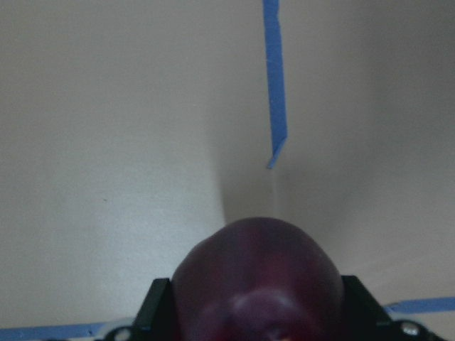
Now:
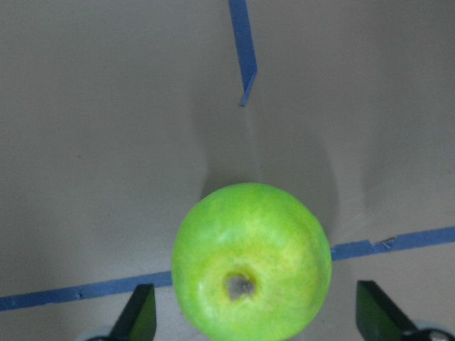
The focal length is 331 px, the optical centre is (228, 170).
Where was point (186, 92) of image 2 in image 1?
[217, 150]
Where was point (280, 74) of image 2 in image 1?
[308, 143]
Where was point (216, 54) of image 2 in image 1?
[250, 117]
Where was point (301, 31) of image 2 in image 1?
[332, 105]
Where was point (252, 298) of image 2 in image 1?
out of view
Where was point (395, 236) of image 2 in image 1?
[399, 302]
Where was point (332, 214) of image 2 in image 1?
hidden
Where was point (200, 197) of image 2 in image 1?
hidden
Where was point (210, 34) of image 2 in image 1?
[246, 98]
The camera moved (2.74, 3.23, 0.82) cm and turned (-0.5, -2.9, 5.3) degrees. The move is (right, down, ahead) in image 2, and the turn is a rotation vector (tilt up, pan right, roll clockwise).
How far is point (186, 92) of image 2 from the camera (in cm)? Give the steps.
Match in image 1: (217, 150)
Lens distortion: small
Corrected for the turn = (217, 150) rotated by (0.5, 2.9, -5.3) degrees = (232, 147)
Disparity in y = 147 - 92 = 55 px
Pixels from centre = 147 - 170 = -23 px
Depth = (focal length × move down - pixels from centre × move ahead) / disparity = (331 × 3.23 - (-23) × 0.82) / 55 = (1069.13 - (-18.86)) / 55 = 1087.99 / 55 = 19.8 cm
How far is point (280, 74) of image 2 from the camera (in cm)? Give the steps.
Match in image 1: (308, 143)
Lens distortion: small
Corrected for the turn = (308, 143) rotated by (0.5, 2.9, -5.3) degrees = (323, 132)
Disparity in y = 132 - 74 = 58 px
Pixels from centre = 132 - 170 = -38 px
Depth = (focal length × move down - pixels from centre × move ahead) / disparity = (331 × 3.23 - (-38) × 0.82) / 58 = (1069.13 - (-31.16)) / 58 = 1100.29 / 58 = 19.0 cm
